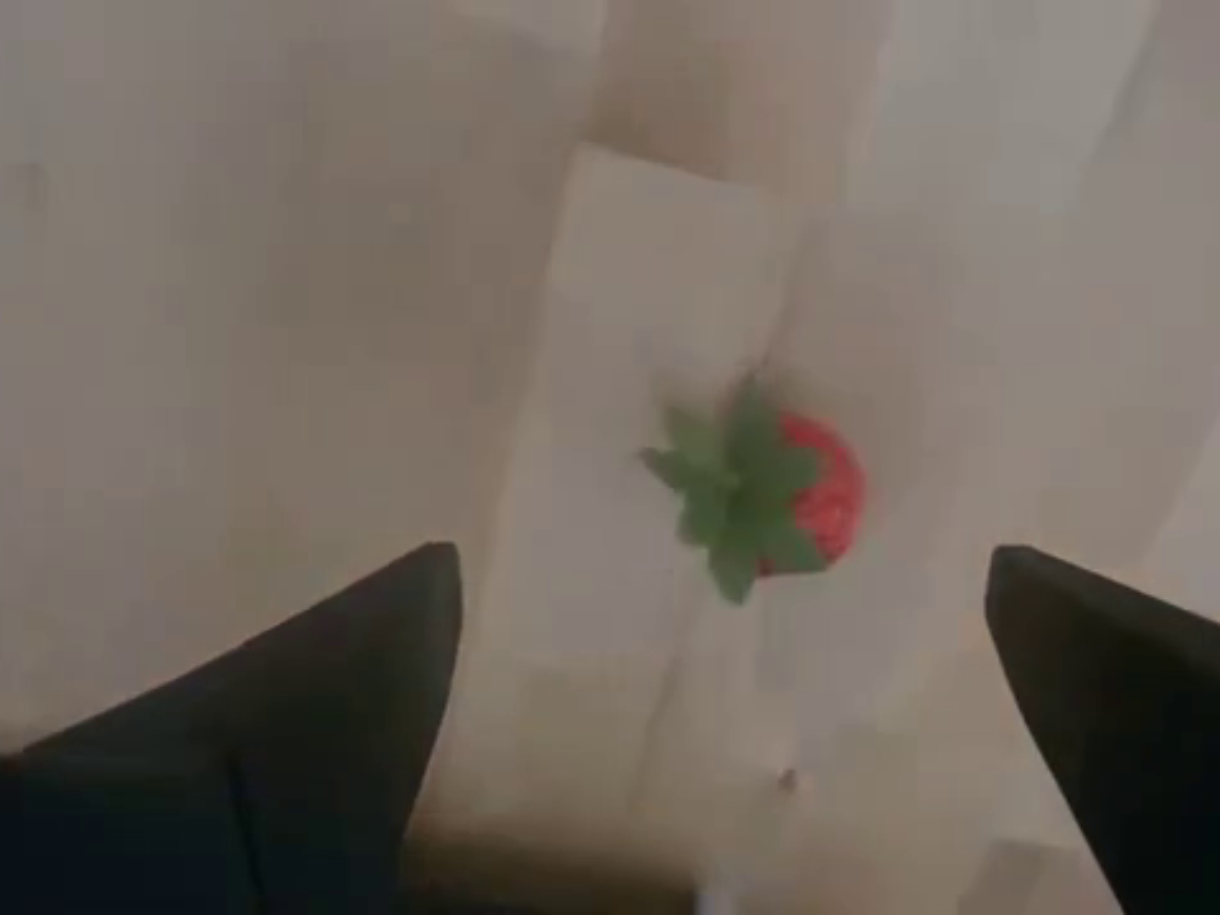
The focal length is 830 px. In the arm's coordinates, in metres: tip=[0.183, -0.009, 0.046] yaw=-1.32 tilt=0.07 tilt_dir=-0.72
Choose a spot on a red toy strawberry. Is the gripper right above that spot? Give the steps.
Red toy strawberry: at (761, 468)
Where the gripper would land: (669, 453)
Gap right in the image: about 0.016 m
Gap up in the image: about 0.002 m
Image right, in the arm's axes = (cos(yaw), sin(yaw)) = (cos(-1.32), sin(-1.32)) = (0.248, -0.969)
Image up, in the arm's axes = (-sin(yaw), cos(yaw)) = (0.969, 0.248)
Move = gap right * image right + gap up * image up = 0.016 * (0.248, -0.969) + 0.002 * (0.969, 0.248) = (0.006, -0.015) m
Goal = tip + move = (0.183, -0.009) + (0.006, -0.015) = (0.189, -0.024) m
Length of the move = sqrt(0.006^2 + (-0.015)^2) = 0.016 m
Lined up (within 0.02 m)? 0.016 < 0.02, so yes
